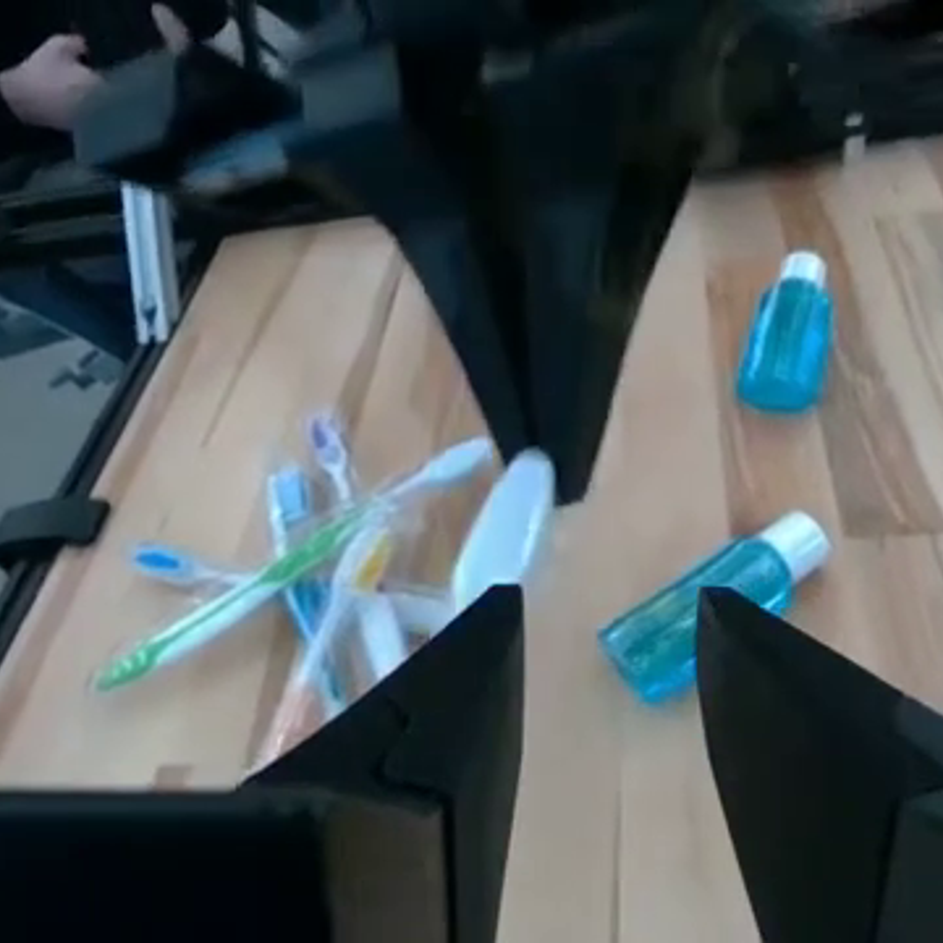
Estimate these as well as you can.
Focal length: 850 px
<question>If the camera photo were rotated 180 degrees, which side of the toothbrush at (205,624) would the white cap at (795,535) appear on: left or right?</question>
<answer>left</answer>
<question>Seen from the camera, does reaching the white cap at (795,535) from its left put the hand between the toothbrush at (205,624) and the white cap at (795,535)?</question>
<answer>yes</answer>
